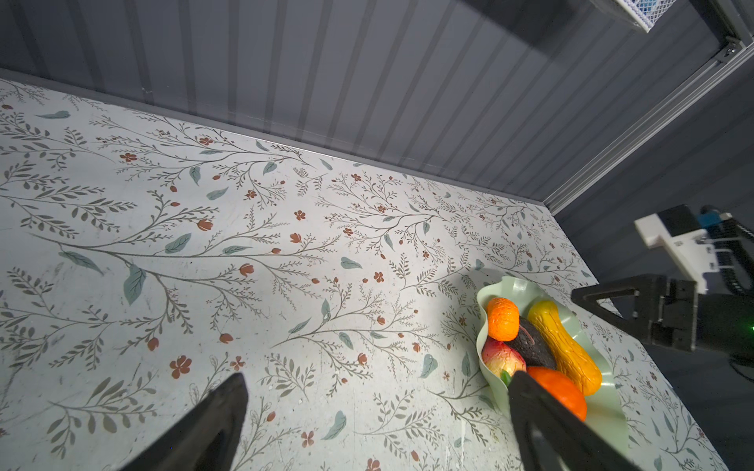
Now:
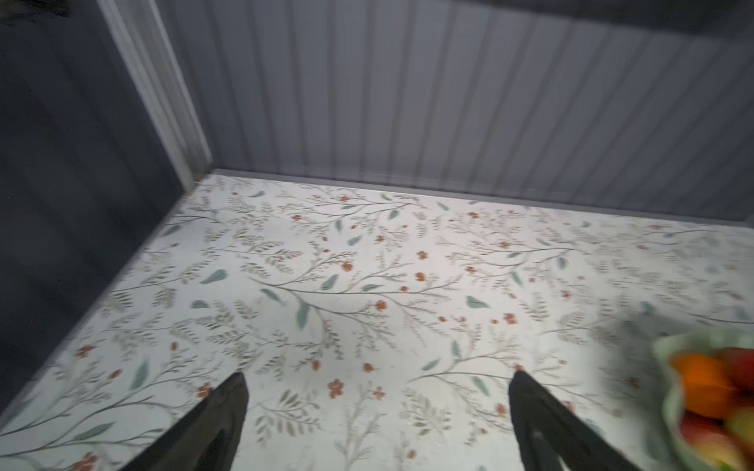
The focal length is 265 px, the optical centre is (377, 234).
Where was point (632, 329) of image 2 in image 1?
[467, 281]
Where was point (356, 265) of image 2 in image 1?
[217, 223]
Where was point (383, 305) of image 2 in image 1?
[249, 269]
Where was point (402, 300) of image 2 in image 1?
[272, 263]
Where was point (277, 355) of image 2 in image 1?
[90, 338]
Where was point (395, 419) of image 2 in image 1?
[255, 386]
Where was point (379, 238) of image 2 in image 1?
[251, 193]
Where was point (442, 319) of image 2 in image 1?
[315, 281]
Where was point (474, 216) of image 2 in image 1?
[357, 178]
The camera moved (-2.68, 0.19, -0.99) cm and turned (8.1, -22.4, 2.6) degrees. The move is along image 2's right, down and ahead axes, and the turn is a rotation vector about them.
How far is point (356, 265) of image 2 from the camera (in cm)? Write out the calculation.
In image 1: (217, 223)
Lens distortion: small
With the camera's turn undone = (217, 223) rotated by (-8.1, 22.4, -2.6) degrees = (336, 264)
Parallax in x = 336 - 356 = -20 px
Pixels from centre = 336 - 377 = -41 px
Depth = (focal length * move right - pixels from centre * move ahead) / parallax = (265 * (-2.68) - (-41) * (-0.99)) / (-20) = (-710.2 - 40.59) / (-20) = -750.79 / (-20) = 37.5 cm
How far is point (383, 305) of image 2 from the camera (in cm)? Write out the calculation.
In image 1: (249, 269)
Lens distortion: small
With the camera's turn undone = (249, 269) rotated by (-8.1, 22.4, -2.6) degrees = (362, 306)
Parallax in x = 362 - 383 = -21 px
Pixels from centre = 362 - 377 = -15 px
Depth = (focal length * move right - pixels from centre * move ahead) / parallax = (265 * (-2.68) - (-15) * (-0.99)) / (-21) = (-710.2 - 14.85) / (-21) = -725.05 / (-21) = 34.5 cm
